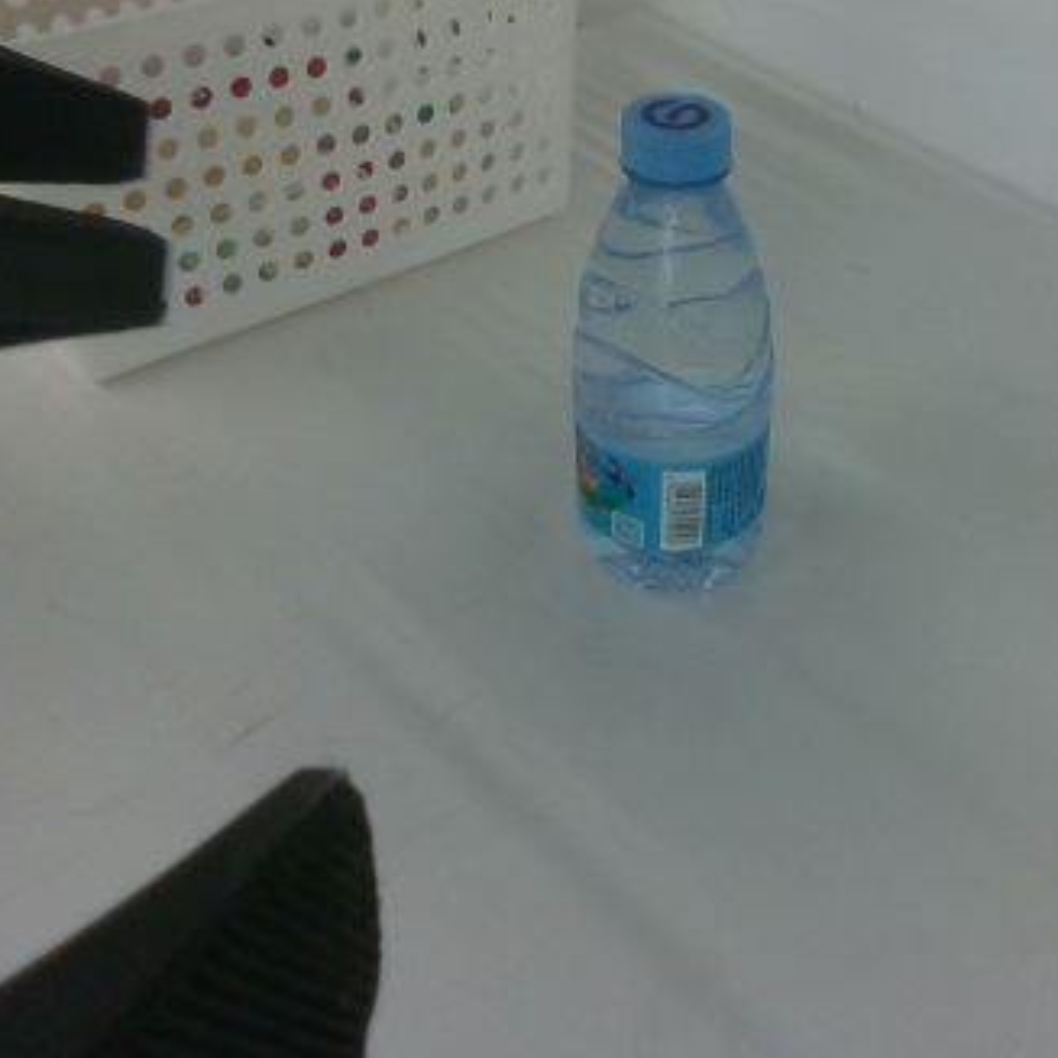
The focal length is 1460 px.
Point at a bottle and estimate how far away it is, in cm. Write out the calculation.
Pixel: (671, 325)
Edge pixels: (574, 344), (771, 344)
Apparent size = 771 − 574 = 197 px
Actual size ≈ 6.1 cm
Depth = focal length × actual size ÷ apparent size = 1460 × 6.1 ÷ 197 = 45.2 cm
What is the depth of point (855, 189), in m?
0.737
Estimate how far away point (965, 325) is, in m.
0.648
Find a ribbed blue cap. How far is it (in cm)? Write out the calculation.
Pixel: (671, 124)
Edge pixels: (622, 140), (729, 140)
Apparent size = 729 − 622 = 107 px
Actual size ≈ 3.0 cm
Depth = focal length × actual size ÷ apparent size = 1460 × 3.0 ÷ 107 = 40.9 cm
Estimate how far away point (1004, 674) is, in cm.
48.6
